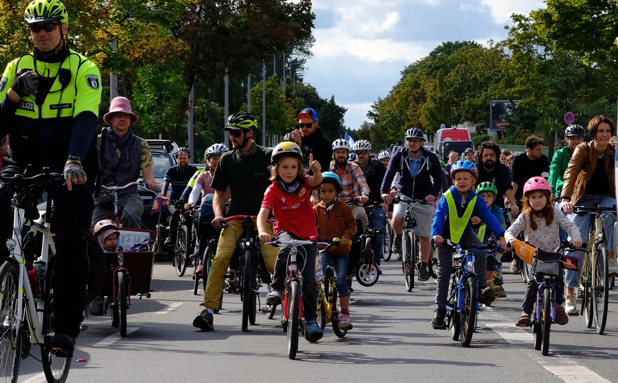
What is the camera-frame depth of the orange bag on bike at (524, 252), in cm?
1505.2
